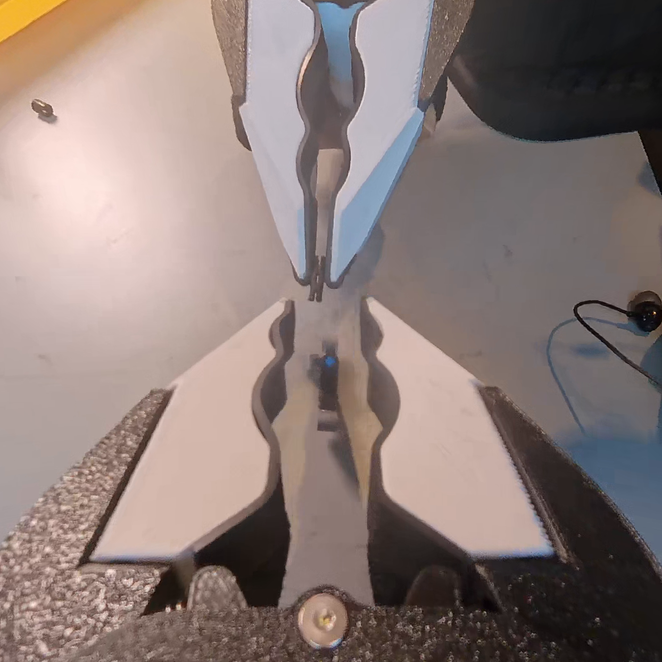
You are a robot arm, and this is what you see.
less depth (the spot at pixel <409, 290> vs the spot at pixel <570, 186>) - The spot at pixel <409, 290>
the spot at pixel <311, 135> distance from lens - 15 centimetres
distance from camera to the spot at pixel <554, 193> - 26 centimetres
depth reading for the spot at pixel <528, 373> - 20 centimetres
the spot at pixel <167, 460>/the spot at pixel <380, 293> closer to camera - The spot at pixel <167, 460>
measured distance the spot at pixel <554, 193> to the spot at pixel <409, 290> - 12 centimetres
